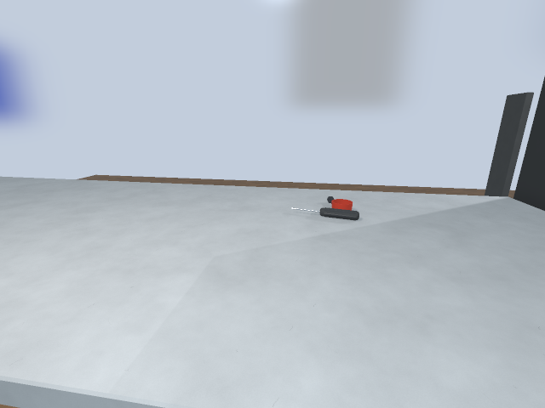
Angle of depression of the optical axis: 16 degrees
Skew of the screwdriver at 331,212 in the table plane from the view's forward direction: 69 degrees
